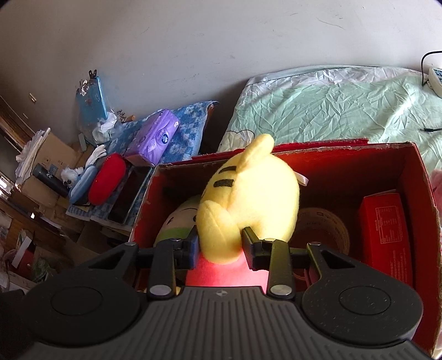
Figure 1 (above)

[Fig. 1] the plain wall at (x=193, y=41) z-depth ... 473 mm.
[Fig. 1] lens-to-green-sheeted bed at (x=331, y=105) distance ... 354 mm.
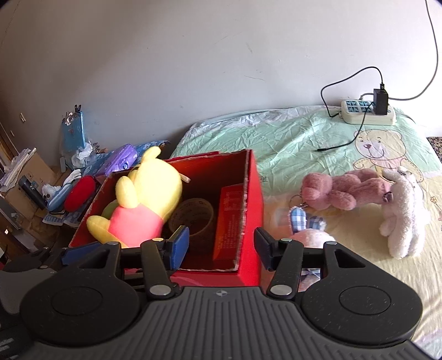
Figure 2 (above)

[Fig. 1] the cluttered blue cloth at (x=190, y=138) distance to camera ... 494 mm.
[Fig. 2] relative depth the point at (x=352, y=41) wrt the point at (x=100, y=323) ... 360 mm.
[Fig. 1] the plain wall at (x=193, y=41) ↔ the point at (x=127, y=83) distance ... 330 mm.
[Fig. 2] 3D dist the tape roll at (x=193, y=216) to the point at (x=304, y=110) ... 446 mm.
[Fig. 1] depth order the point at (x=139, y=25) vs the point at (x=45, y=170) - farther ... The point at (x=45, y=170).
